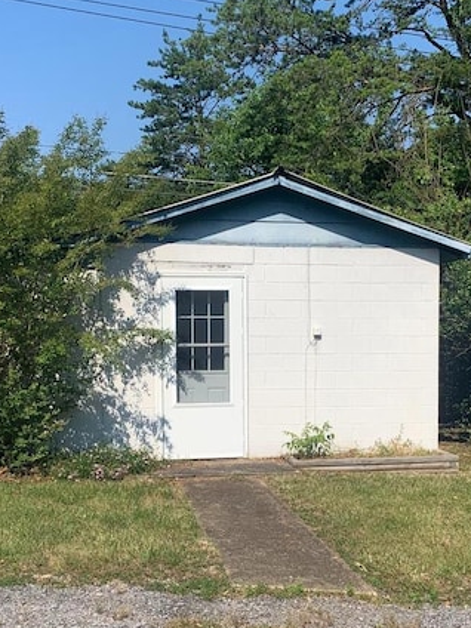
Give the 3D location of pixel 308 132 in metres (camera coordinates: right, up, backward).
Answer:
(1.65, 4.05, -19.52)

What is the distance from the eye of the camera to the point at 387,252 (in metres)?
10.5

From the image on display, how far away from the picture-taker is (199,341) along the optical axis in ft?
33.0

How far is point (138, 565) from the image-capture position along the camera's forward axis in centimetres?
573

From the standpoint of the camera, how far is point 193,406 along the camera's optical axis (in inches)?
395

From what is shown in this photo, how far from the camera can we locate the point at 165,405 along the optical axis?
9969 millimetres

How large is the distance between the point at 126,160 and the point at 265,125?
1394 cm

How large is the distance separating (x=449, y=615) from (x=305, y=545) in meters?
1.67

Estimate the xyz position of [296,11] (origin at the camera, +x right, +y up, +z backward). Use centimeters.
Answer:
(161, 784, -2286)

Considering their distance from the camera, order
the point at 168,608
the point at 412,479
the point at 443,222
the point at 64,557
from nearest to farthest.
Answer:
1. the point at 168,608
2. the point at 64,557
3. the point at 412,479
4. the point at 443,222

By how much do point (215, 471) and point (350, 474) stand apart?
1.50m

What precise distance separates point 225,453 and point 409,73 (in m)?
10.9

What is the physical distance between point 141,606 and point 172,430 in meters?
5.09

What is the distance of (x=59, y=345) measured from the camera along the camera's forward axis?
29.0 feet

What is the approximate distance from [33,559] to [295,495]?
3.08 metres

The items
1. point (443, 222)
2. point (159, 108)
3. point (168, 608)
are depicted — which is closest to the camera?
point (168, 608)

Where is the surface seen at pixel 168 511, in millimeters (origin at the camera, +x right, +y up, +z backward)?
(-589, -1731, -7382)

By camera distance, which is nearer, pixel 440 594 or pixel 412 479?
pixel 440 594

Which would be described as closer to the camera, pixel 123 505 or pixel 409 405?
pixel 123 505

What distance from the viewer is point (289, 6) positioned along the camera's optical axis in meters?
23.2

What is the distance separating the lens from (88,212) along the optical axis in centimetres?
910

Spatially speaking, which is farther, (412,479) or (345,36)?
(345,36)

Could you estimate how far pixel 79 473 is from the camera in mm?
9085
